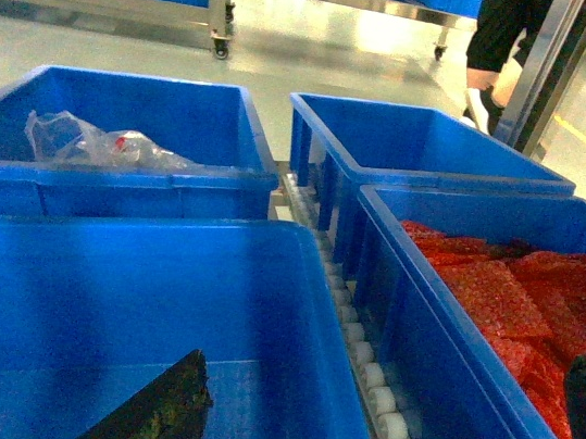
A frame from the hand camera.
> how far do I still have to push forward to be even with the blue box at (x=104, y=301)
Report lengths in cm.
23.7 centimetres ahead.
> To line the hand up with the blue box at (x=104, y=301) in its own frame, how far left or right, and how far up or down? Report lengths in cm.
Move 23.0 centimetres to the left and 14.6 centimetres down.
